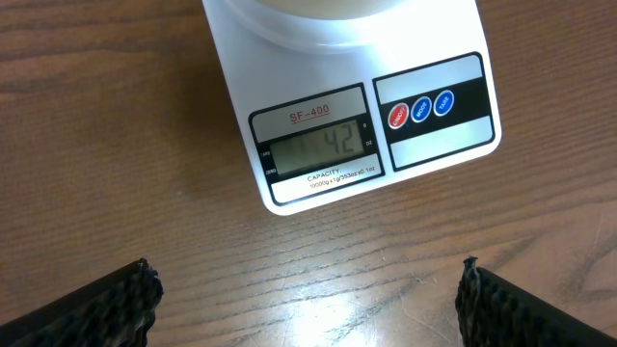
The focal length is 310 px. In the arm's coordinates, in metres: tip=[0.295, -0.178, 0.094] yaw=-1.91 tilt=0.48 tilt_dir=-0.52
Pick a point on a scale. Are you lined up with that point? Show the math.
Scale: pixel (362, 92)
Going straight down, the gripper lands at: (293, 231)
Offset right in the picture ~ 0.037 m
Offset up in the picture ~ 0.082 m
Picture right, in the arm's axes = (cos(yaw), sin(yaw)) = (cos(-1.91), sin(-1.91)) = (-0.333, -0.943)
Picture up, in the arm's axes = (-sin(yaw), cos(yaw)) = (0.943, -0.333)
Move = offset right * picture right + offset up * picture up = 0.037 * (-0.333, -0.943) + 0.082 * (0.943, -0.333) = (0.065, -0.062) m
Goal = tip + move = (0.295, -0.178) + (0.065, -0.062) = (0.360, -0.240) m
Length of the move = sqrt(0.065**2 + (-0.062)**2) = 0.090 m
Lined up (within 0.02 m)? 0.090 >= 0.02, so no
